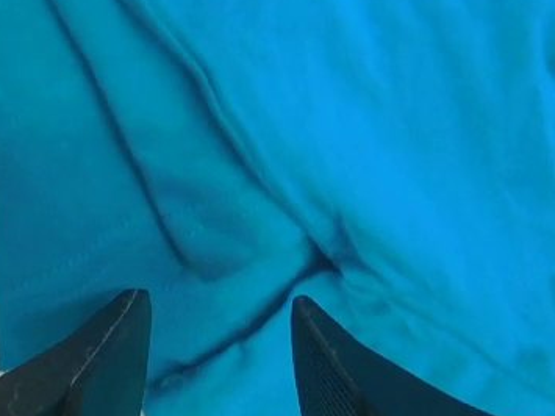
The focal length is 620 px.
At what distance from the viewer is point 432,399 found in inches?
3.32

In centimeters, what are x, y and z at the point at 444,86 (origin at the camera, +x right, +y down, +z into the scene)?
(4.7, -3.4, 17.9)

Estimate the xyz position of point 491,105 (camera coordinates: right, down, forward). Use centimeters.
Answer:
(6.3, -3.0, 18.8)

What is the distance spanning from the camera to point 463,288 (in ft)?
0.68

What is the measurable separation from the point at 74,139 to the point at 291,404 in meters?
0.12

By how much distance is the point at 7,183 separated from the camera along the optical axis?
137 millimetres

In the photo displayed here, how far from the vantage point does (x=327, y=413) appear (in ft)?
0.29

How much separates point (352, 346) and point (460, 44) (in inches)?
4.08

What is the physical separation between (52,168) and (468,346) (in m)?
0.16

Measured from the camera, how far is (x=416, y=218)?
0.619ft

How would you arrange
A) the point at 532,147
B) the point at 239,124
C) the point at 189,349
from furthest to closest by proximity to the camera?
the point at 532,147 > the point at 189,349 > the point at 239,124

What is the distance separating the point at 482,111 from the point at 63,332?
13.5 centimetres

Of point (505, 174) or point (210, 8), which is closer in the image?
point (210, 8)

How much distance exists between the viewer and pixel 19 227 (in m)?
0.14

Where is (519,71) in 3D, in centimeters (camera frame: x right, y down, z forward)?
(7.0, -3.9, 18.6)

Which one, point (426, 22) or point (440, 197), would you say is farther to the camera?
point (440, 197)

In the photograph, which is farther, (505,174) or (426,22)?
(505,174)

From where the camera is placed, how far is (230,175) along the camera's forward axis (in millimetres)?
158

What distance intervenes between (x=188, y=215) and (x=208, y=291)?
26 mm

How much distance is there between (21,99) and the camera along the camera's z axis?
0.13 metres

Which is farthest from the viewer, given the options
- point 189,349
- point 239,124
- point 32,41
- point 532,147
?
point 532,147

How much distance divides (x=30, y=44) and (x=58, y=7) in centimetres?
1.0

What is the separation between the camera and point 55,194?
5.64 inches
